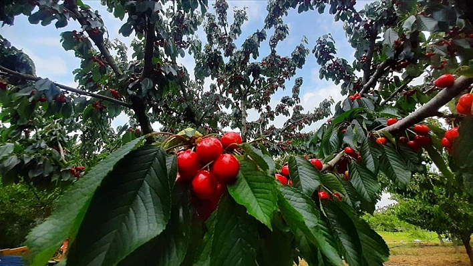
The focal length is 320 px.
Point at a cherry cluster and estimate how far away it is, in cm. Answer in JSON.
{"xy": [209, 170], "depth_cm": 25.6}
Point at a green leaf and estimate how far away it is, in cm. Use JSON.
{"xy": [254, 192], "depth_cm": 23.3}
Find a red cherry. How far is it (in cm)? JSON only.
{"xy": [188, 165], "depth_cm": 25.4}
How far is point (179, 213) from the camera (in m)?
0.240
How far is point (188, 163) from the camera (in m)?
0.255
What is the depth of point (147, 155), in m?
0.247
